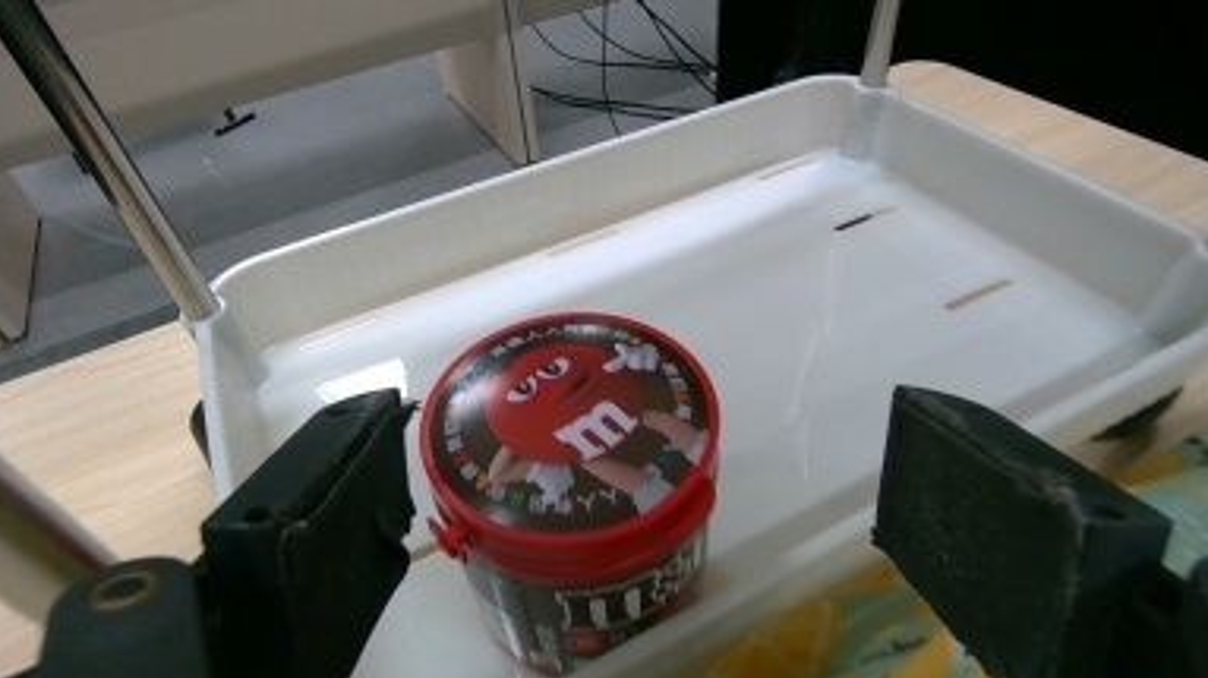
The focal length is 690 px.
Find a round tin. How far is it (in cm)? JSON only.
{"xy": [572, 408], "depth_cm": 14.3}
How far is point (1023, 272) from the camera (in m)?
0.284
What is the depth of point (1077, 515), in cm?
6.5
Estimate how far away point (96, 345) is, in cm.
135.8
